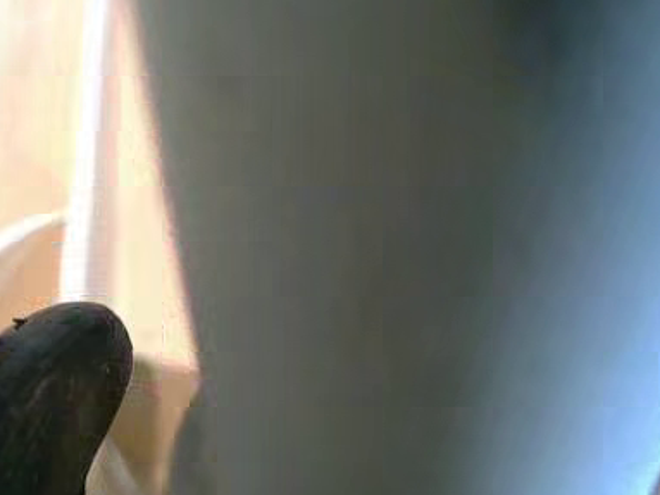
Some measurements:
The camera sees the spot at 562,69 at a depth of 2 inches.
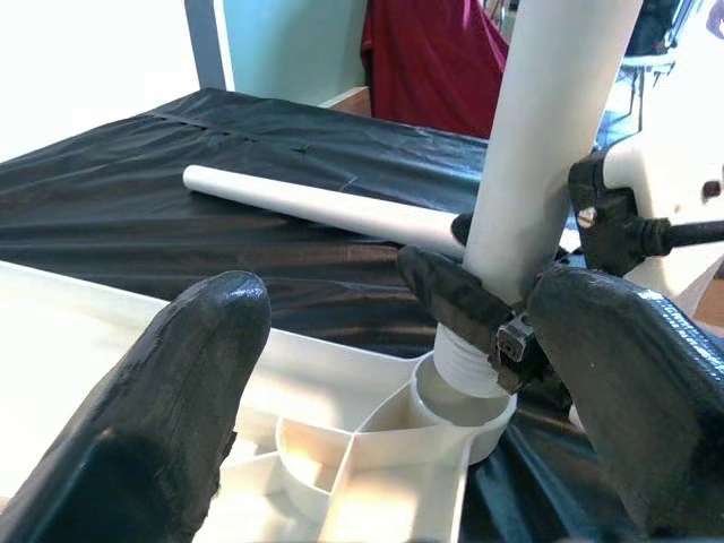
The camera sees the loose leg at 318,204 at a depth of 18 inches.
